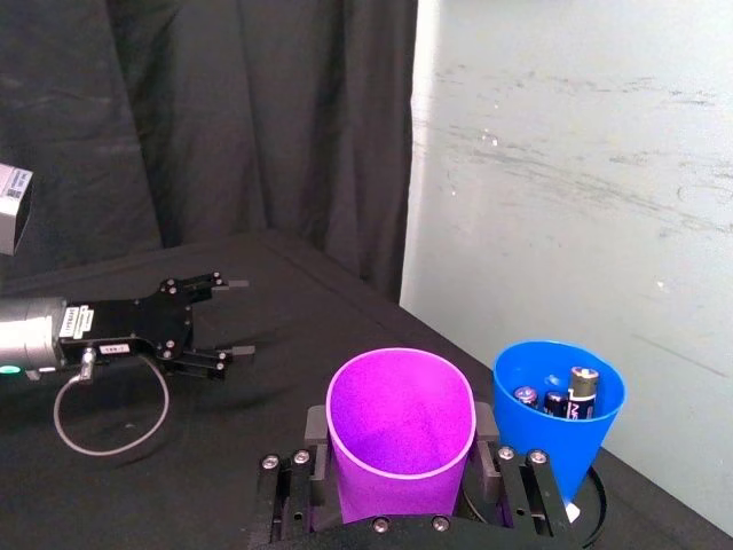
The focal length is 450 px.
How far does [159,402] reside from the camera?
46.0cm

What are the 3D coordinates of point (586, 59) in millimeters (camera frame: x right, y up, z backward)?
(313, 307, -633)

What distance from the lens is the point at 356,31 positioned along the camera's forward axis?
0.817 meters

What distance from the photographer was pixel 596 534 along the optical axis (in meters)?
0.239

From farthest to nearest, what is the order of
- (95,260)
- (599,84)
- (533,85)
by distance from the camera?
(95,260) > (533,85) > (599,84)

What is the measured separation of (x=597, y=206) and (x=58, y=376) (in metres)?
0.743

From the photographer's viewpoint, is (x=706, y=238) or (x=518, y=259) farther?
(x=518, y=259)

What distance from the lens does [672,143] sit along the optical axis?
57.3cm

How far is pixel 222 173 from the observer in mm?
824

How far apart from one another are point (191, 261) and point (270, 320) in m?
0.243

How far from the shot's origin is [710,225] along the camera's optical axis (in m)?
0.562

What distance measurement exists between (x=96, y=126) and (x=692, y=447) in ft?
3.303

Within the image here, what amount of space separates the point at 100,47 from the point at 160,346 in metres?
0.523

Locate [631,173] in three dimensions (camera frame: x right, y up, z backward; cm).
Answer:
(37.1, 14.3, -62.4)

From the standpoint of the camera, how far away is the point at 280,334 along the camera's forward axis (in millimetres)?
581

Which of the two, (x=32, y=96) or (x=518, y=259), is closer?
(x=32, y=96)

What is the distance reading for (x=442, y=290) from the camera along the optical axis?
1.025m

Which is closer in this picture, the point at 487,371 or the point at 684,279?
the point at 487,371

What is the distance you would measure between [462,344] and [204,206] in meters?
0.616

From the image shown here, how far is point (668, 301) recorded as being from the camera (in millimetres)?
627

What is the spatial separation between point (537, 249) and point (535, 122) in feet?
0.696

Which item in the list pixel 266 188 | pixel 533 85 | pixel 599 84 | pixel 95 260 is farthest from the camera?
pixel 266 188

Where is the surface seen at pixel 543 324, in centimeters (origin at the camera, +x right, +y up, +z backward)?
(32.2, -8.9, -81.5)
